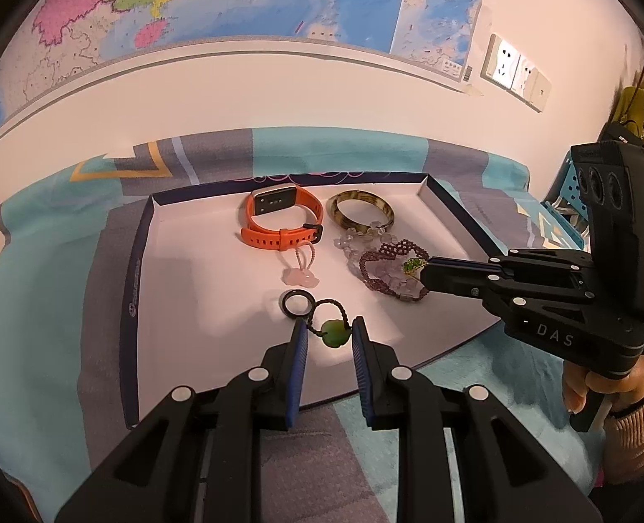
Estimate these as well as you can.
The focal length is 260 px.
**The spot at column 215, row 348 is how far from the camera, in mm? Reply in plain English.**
Seen from the camera, the spot at column 215, row 348 lies at a depth of 140 mm.

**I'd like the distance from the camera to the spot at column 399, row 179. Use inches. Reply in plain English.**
The spot at column 399, row 179 appears at a camera distance of 10.5 in.

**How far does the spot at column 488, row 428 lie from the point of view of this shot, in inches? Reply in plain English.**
The distance from the camera to the spot at column 488, row 428 is 1.9 in.

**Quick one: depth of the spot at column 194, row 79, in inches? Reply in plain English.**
In this image, the depth of the spot at column 194, row 79 is roughly 7.7 in.

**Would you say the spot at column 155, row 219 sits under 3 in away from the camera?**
No.

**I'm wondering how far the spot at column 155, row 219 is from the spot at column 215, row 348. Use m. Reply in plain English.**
Measured in 3D, the distance from the spot at column 215, row 348 to the spot at column 155, row 219 is 0.128 m.

